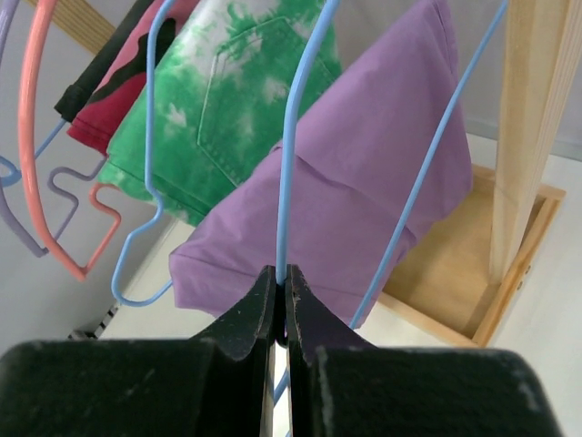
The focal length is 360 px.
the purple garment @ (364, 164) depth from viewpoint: 11 inches
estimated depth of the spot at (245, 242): 10 inches
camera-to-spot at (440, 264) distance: 20 inches
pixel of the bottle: bottle not visible
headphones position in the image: headphones not visible
